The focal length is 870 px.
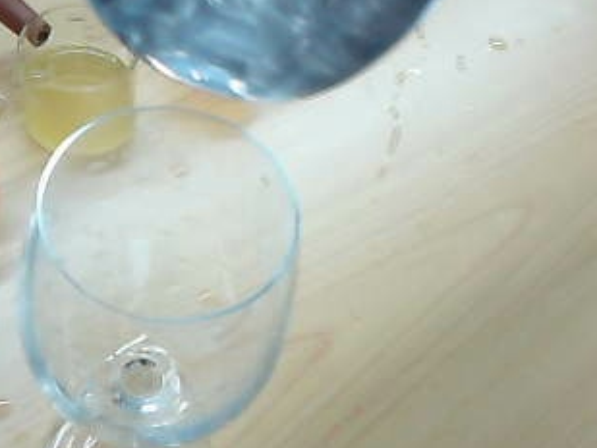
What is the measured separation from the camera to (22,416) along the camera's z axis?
1.230 feet

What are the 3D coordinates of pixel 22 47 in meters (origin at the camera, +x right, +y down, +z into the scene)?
(-0.145, -0.093, 0.448)

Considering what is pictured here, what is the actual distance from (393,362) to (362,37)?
25.2cm

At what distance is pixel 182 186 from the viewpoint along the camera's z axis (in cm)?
46.2

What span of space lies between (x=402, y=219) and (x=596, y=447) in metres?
0.144

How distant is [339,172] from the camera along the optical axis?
490 millimetres

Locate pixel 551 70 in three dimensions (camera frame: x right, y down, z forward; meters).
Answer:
(0.161, -0.099, 0.574)

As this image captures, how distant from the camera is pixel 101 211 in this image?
442mm

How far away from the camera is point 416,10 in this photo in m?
0.210

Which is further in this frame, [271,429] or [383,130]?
[383,130]

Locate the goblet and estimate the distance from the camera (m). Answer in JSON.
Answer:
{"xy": [159, 292], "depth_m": 0.423}

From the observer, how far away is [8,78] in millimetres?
479

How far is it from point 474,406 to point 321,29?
267 mm

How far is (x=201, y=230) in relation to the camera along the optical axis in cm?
44.9

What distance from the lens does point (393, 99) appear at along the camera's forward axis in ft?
1.740

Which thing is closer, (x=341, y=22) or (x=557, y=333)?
(x=341, y=22)

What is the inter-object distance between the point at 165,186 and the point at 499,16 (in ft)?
0.893

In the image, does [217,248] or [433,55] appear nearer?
[217,248]
